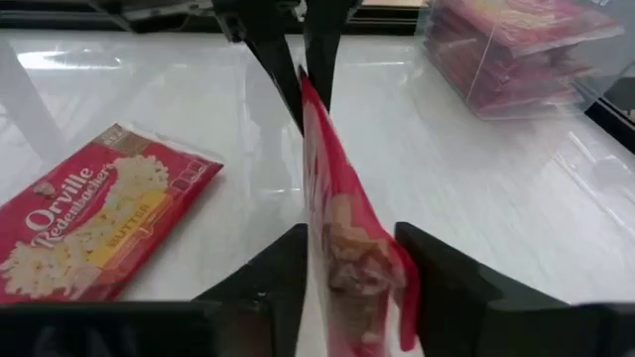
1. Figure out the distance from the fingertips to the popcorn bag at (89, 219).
18.8 cm.
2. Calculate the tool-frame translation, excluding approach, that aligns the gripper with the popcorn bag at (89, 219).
Left by 16.0 cm, down by 4.2 cm.
